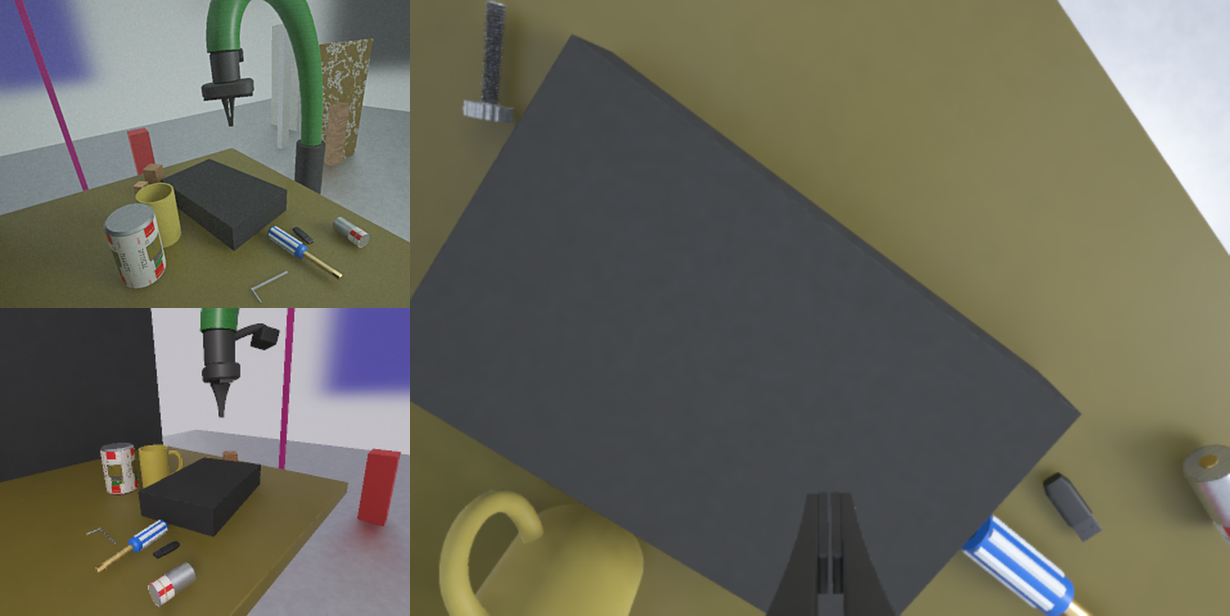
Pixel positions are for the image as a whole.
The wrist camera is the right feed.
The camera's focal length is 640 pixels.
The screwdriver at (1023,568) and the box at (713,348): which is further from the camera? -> the screwdriver
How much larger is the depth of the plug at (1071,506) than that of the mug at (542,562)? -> approximately 45 millimetres
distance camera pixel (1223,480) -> approximately 309 millimetres
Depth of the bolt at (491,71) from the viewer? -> approximately 264 millimetres
